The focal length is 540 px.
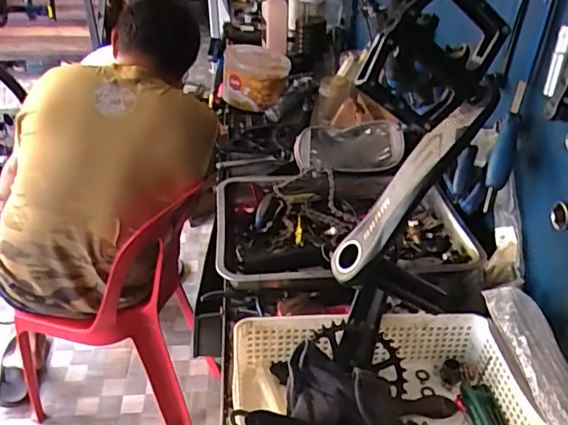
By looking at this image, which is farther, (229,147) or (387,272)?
(229,147)

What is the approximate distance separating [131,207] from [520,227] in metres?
0.79

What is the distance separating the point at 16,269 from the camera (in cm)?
125.6

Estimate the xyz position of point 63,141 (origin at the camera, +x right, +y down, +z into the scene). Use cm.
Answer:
(-48.1, -15.5, 117.5)

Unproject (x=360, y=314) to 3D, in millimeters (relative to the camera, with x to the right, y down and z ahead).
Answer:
(91, 122, 644)

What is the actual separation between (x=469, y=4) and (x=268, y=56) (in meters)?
1.08

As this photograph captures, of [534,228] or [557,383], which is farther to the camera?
[534,228]

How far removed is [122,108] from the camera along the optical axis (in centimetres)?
117.7

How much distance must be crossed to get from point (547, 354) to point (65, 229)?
100.6cm

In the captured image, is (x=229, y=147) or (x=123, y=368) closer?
(x=229, y=147)

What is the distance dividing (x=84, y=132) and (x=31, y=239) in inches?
10.91

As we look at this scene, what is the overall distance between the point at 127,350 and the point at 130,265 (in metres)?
0.58

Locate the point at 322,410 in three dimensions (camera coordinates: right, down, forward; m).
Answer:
(0.041, 0.211, 0.575)

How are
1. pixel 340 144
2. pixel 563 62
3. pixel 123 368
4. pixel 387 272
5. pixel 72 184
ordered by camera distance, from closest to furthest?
pixel 387 272 → pixel 563 62 → pixel 340 144 → pixel 72 184 → pixel 123 368

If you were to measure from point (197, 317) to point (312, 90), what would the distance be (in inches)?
28.49

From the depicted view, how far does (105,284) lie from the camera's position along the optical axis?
4.250 ft

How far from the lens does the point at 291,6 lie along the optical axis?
1662mm

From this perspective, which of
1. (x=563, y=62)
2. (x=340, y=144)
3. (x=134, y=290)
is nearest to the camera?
(x=563, y=62)

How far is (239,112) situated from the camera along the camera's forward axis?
1.44 metres

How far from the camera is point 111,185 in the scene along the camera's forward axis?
1149mm

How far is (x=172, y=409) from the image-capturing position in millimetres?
1563

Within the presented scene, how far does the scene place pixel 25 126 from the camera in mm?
1209

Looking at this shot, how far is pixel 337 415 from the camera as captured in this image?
574 mm
